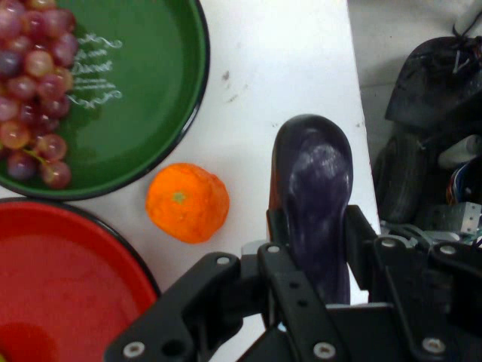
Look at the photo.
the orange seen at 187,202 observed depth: 31.7 centimeters.
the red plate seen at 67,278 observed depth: 36.5 centimeters.
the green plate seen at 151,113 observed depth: 37.5 centimeters.
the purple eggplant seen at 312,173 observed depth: 19.3 centimeters.
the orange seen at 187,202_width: 6.4 centimeters.
